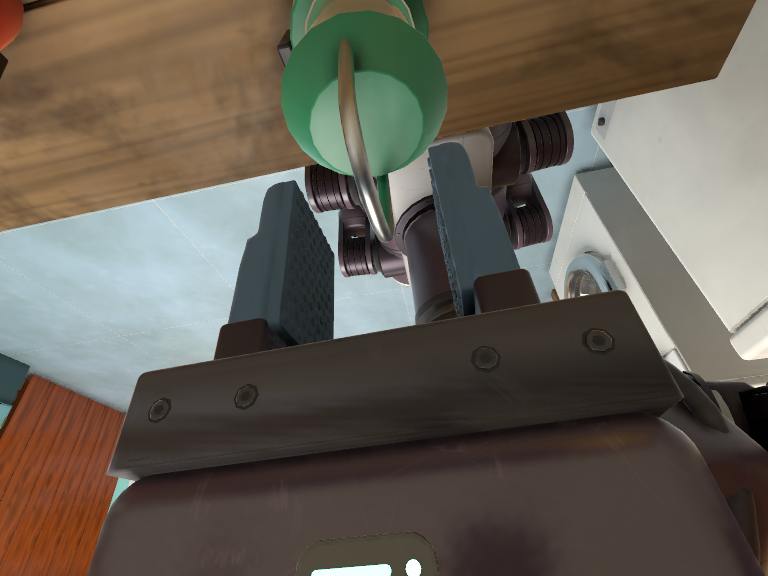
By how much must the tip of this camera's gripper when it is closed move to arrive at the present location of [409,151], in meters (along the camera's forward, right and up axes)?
(0.046, 0.015, 0.036)

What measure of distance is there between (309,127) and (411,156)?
4.8 cm

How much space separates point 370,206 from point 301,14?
0.481 ft

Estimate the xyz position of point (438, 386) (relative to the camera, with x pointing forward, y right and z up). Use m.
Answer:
(0.062, 0.009, -0.016)

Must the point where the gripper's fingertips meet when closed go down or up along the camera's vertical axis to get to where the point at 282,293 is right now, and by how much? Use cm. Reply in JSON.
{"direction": "down", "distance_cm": 2.8}

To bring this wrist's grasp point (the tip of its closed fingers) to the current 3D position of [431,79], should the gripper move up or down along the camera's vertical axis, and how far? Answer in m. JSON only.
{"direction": "up", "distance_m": 0.061}

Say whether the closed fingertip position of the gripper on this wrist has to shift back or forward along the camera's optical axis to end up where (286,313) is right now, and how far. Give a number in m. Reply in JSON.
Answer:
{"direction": "back", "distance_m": 0.039}

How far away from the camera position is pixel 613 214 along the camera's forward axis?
125.5 centimetres

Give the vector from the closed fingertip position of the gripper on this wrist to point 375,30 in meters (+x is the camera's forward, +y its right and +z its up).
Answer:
(0.016, 0.000, 0.072)

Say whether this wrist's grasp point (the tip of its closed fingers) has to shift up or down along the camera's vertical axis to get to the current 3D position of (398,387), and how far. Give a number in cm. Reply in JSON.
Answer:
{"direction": "down", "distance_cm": 4.4}

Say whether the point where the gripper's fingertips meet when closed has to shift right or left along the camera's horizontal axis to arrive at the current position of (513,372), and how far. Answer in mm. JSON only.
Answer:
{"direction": "right", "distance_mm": 24}

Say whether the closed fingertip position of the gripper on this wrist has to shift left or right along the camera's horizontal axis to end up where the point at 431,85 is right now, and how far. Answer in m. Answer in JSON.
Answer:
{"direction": "right", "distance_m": 0.023}

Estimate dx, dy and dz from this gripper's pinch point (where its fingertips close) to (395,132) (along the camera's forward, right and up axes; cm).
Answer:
(3.8, 0.8, 4.1)

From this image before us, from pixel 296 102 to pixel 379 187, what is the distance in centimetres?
5.2

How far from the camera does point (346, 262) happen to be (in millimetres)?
908

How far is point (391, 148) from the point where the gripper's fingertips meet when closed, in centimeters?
5.8

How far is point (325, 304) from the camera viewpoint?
0.122 m

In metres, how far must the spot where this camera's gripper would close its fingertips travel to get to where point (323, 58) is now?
0.068

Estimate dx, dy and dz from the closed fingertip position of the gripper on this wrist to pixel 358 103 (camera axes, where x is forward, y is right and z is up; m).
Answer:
(0.026, -0.007, 0.049)

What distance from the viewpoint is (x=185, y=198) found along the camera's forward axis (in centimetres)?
137.9
